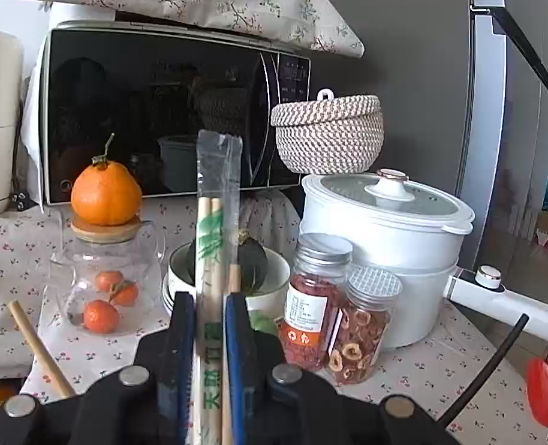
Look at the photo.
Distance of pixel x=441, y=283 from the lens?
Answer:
40.7 centimetres
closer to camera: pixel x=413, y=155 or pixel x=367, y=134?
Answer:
pixel x=367, y=134
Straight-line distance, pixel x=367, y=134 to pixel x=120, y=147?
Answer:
34.1 centimetres
